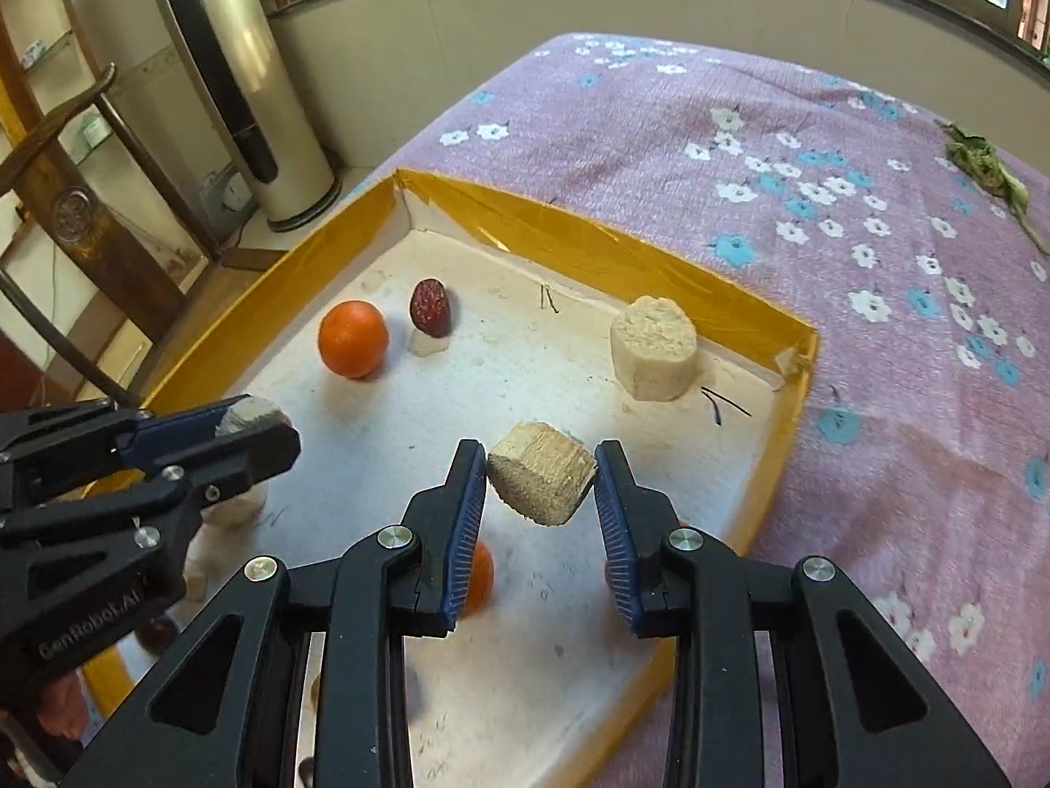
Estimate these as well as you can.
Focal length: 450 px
Starting at the camera, which would the arm touch after the shorter straight move, the pale fruit chunk @ (653, 335) or the tan cut chunk @ (539, 470)?
the tan cut chunk
If this photo were converted to a disparity image with closer points shown lighter, which would be darker, the tan cut chunk @ (539, 470) or the pale fruit chunk @ (653, 335)?
the pale fruit chunk
If the two vertical halves of the frame changed places, would the part of the purple floral cloth @ (844, 180) be found to the right of the centre line?
no
Is the right half of the image free of the part of the purple floral cloth @ (844, 180)?
no
